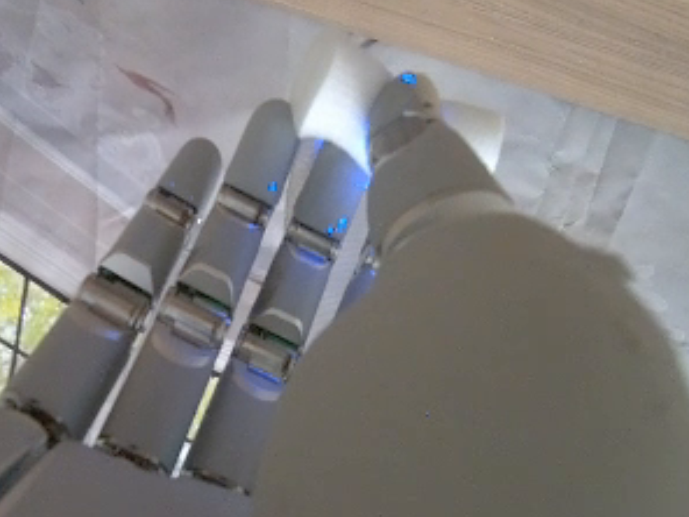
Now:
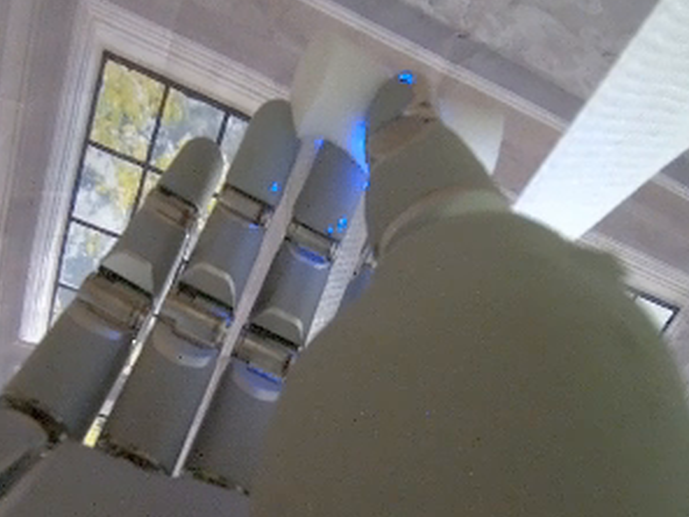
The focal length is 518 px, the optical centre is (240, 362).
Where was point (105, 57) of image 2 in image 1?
hidden
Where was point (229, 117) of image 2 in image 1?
hidden
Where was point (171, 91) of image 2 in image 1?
hidden
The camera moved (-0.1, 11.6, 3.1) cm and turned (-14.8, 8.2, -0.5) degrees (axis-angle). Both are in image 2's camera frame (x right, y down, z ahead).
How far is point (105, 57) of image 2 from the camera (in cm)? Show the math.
Same point in image 1: hidden, so can't triangulate
Estimated depth ≈ 42.8 cm
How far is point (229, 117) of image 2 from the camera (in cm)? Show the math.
Same point in image 1: hidden, so can't triangulate
Estimated depth ≈ 44.9 cm
